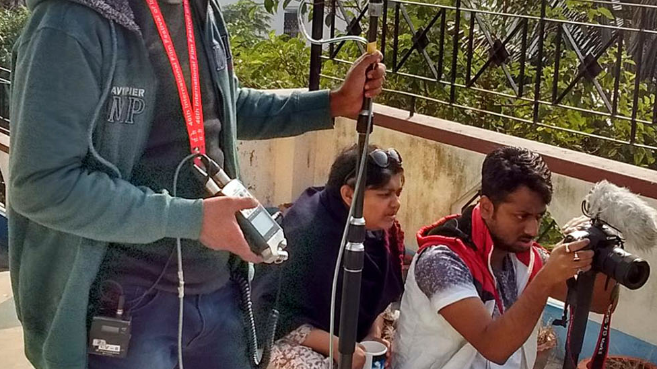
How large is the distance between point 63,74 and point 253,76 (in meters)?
4.98

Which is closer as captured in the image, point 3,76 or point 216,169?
point 216,169

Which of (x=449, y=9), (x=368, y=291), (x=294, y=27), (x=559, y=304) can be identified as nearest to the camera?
(x=368, y=291)

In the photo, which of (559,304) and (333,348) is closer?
(333,348)

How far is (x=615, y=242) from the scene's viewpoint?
2.86 m

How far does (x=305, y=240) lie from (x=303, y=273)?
112 mm

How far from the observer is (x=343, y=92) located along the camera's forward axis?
7.10 ft

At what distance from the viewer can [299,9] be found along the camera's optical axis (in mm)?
2737

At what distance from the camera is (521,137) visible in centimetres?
547

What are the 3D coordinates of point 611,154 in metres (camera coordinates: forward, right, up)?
(6.02, 1.64, 0.18)

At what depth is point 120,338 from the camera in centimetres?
181

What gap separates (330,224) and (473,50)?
3.13m

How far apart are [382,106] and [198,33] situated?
3.64 meters

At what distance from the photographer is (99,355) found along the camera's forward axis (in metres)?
1.85

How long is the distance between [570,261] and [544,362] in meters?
1.49

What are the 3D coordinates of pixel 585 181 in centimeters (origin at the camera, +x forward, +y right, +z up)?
(417, 103, 1)

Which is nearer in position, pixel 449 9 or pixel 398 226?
pixel 398 226

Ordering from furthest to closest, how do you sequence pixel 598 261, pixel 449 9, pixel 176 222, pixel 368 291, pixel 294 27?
pixel 294 27 > pixel 449 9 > pixel 368 291 > pixel 598 261 > pixel 176 222

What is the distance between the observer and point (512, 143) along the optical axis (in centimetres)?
458

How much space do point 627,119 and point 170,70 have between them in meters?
3.39

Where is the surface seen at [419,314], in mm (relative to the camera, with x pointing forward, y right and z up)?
(3194, 279, -398)

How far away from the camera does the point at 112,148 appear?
1.79 meters

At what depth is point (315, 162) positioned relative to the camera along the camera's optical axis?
5547 mm
